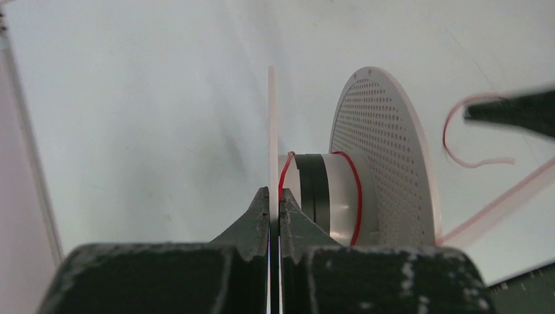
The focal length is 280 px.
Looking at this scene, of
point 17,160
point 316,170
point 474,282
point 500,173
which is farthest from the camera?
point 17,160

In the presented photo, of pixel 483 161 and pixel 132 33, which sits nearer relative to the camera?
pixel 483 161

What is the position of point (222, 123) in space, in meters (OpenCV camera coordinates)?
(-0.087, -0.051, 0.431)

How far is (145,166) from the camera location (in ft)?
1.422

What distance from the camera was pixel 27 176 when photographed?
1.512 ft

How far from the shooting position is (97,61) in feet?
1.552

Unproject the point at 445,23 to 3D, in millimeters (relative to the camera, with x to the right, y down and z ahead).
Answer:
(248, -201, 417)

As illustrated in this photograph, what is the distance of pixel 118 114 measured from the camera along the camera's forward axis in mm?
452

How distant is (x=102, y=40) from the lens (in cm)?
47.8

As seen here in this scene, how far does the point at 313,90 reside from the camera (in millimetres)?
423

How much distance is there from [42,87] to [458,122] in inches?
26.24

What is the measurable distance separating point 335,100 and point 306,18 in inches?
5.62

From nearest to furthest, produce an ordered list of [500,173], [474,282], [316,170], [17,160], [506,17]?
[474,282] < [316,170] < [500,173] < [506,17] < [17,160]

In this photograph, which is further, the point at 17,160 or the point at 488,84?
the point at 17,160

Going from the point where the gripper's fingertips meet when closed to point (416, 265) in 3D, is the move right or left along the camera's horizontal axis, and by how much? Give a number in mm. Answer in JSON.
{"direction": "right", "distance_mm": 17}

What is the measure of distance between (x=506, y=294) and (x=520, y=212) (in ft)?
0.346

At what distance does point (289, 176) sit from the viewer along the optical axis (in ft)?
0.559

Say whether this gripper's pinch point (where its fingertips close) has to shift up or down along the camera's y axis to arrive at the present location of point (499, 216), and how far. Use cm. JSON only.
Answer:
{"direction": "down", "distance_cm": 5.9}

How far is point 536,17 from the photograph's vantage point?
403 millimetres

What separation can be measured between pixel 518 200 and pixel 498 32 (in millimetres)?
242

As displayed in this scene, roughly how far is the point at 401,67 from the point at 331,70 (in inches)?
4.03

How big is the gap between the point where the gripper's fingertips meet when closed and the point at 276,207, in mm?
39

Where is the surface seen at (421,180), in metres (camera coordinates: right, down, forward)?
(0.062, 0.010, 0.123)

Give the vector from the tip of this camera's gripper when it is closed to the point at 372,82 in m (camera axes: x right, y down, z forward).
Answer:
(0.060, -0.066, 0.026)

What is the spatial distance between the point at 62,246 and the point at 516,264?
0.643 m

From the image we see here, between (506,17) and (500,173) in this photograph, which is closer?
(500,173)

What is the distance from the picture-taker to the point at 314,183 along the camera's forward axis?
0.564 feet
